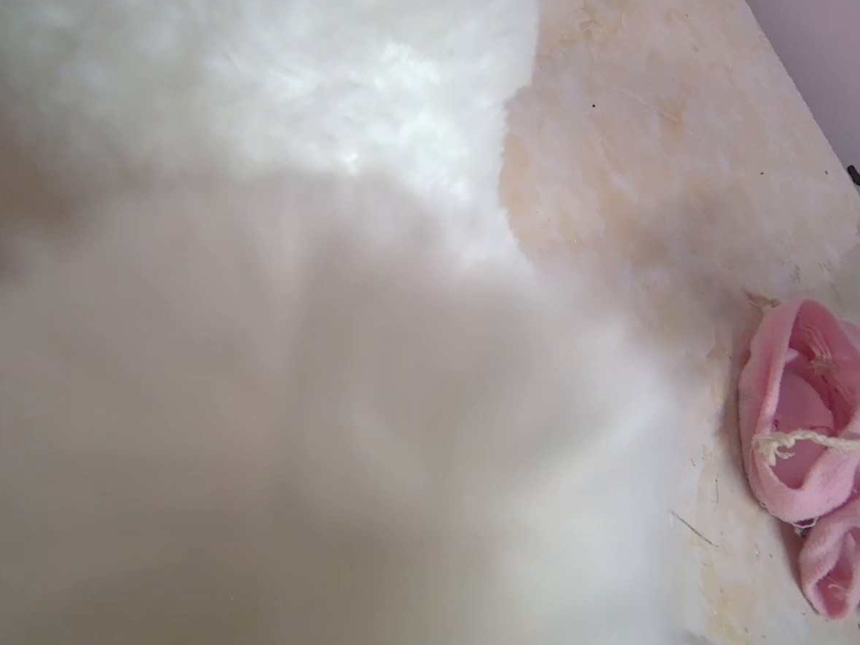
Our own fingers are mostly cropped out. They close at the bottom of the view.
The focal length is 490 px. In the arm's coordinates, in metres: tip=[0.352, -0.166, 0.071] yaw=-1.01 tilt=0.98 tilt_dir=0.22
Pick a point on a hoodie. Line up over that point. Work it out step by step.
Hoodie: pixel (816, 443)
Spot straight below the gripper: (307, 598)
Offset right in the picture ≈ 0.273 m
Offset up in the picture ≈ 0.062 m
Picture right, in the arm's axes = (cos(yaw), sin(yaw)) = (cos(-1.01), sin(-1.01)) = (0.532, -0.847)
Picture up, in the arm's axes = (-sin(yaw), cos(yaw)) = (0.847, 0.532)
Move = offset right × picture right + offset up × picture up = 0.273 × (0.532, -0.847) + 0.062 × (0.847, 0.532) = (0.198, -0.198) m
Target = tip + move = (0.352, -0.166) + (0.198, -0.198) = (0.550, -0.364) m
Distance to move = √(0.198² + (-0.198)²) = 0.280 m
Lined up to begin with (within 0.02 m)? 0.280 ≥ 0.02, so no
